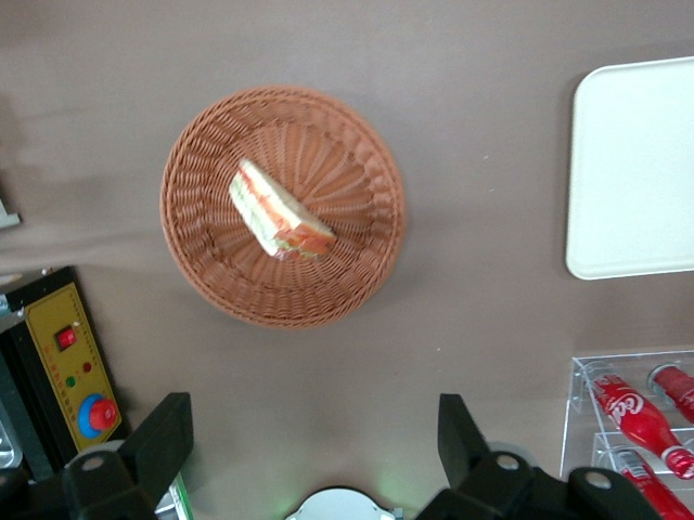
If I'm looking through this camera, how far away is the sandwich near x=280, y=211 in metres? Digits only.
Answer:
0.444
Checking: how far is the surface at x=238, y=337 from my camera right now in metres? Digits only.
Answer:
0.612
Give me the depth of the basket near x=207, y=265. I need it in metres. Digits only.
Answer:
0.545
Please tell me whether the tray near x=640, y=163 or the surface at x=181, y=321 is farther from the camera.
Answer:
surface at x=181, y=321
